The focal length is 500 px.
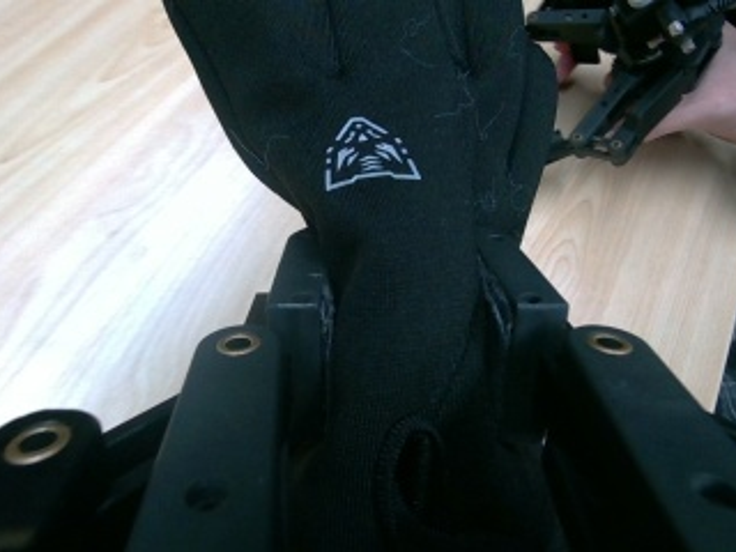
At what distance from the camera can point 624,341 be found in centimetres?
7.8

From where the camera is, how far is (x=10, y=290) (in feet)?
0.806

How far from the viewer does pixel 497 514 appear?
0.279ft

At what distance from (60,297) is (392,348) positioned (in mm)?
228

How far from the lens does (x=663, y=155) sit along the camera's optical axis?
0.369 metres

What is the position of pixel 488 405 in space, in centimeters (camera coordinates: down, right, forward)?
(2.3, 2.2, 8.9)

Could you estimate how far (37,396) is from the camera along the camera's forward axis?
0.756 ft

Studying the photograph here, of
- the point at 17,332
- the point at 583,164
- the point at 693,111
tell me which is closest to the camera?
the point at 17,332

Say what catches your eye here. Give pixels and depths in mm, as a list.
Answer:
- small pale triangular logo (371, 157): 98 mm
- black glove (382, 127): 100 mm

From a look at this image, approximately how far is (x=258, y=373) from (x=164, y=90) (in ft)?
0.954

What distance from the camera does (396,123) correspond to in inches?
3.93

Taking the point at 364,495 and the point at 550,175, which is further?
the point at 550,175

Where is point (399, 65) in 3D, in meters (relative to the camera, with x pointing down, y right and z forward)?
(-0.043, 0.006, 0.103)

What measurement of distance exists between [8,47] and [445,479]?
35.8 cm

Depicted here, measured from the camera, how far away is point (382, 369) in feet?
0.279

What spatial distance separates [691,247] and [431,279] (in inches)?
12.84

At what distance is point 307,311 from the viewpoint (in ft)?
0.276

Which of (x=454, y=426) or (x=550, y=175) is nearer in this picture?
(x=454, y=426)
